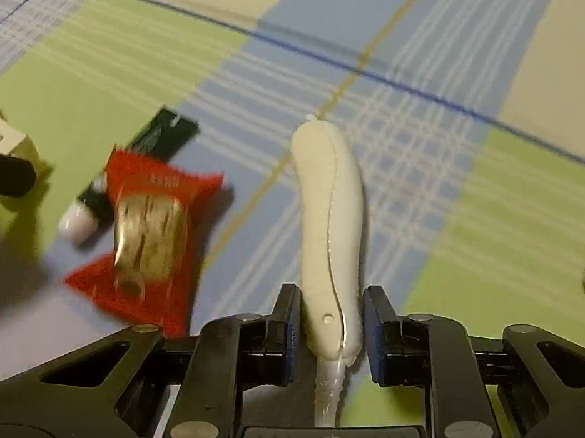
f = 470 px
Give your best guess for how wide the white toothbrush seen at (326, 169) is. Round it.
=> 2 centimeters.
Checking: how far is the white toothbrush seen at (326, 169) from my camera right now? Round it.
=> 19 centimeters.
